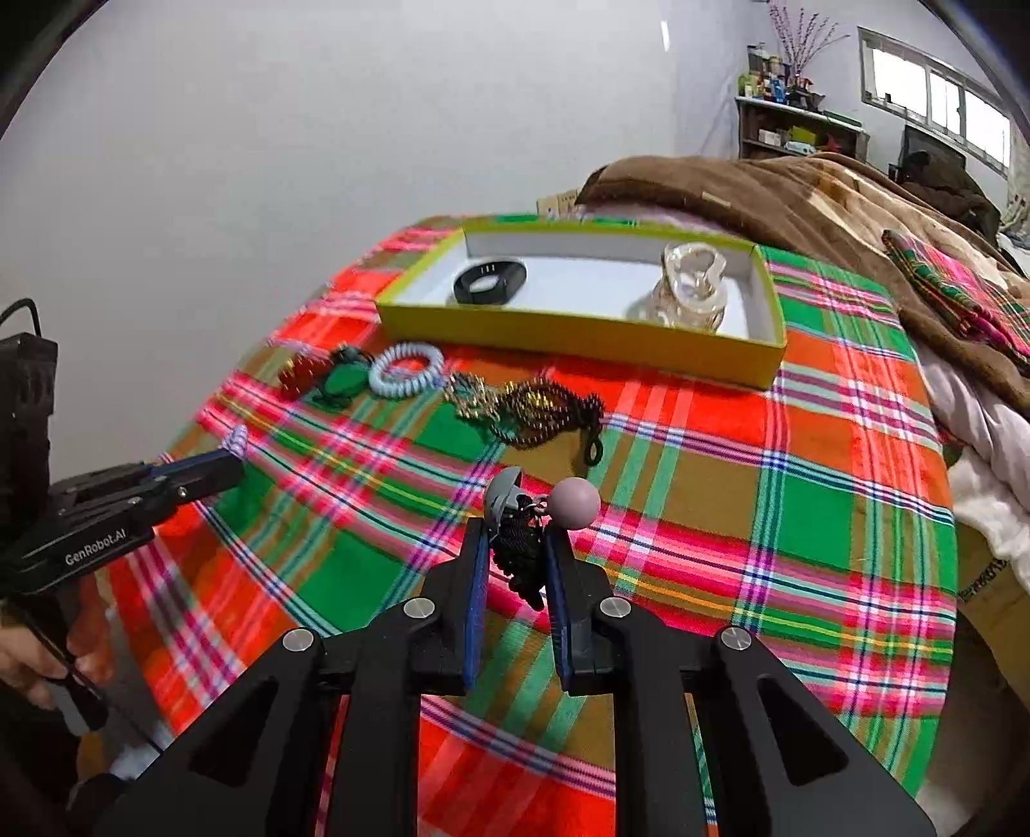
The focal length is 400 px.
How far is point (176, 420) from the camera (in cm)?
75.0
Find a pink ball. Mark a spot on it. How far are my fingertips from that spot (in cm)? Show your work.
Where the fingertips would meet: at (515, 541), depth ≈ 12.9 cm
Pink ball: at (573, 504), depth ≈ 11.4 cm
Forward = object depth − fingertip depth = 11.4 − 12.9 = -1.5 cm
Right of the fingertips ≈ 1.7 cm
Down from the fingertips ≈ -1.5 cm
Total distance = √(forward² + right² + down²) = √((-1.5)² + 1.7² + (-1.5)²) = 2.7 cm
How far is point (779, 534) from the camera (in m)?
0.145
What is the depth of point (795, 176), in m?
0.481
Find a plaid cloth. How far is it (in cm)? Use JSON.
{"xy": [792, 512], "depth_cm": 14.9}
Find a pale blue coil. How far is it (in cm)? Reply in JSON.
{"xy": [387, 387], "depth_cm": 24.7}
